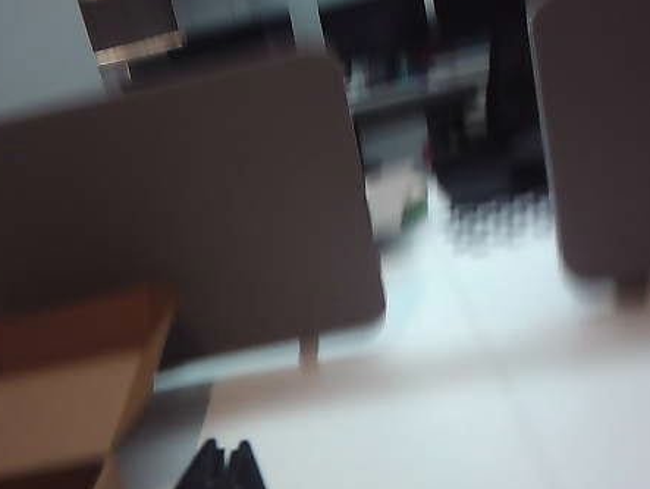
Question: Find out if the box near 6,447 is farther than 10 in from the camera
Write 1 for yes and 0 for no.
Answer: 1

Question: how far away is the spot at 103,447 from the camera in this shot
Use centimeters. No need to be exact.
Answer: 59

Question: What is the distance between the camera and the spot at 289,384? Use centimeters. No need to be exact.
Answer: 76

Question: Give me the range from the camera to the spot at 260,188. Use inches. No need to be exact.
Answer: 29

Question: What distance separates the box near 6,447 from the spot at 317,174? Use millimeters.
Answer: 405

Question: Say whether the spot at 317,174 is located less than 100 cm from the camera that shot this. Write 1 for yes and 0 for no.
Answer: 1

